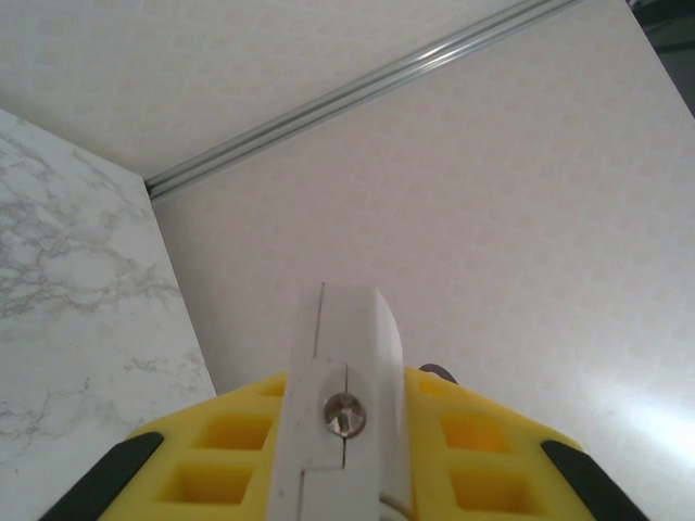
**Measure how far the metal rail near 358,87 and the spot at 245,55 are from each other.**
They're about 9.8 inches apart.

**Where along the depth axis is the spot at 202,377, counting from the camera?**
Looks like 27.4 inches.

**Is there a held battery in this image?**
No

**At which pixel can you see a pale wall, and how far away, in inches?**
500,217, 29.6 inches

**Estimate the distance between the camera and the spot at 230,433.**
About 2.8 inches.

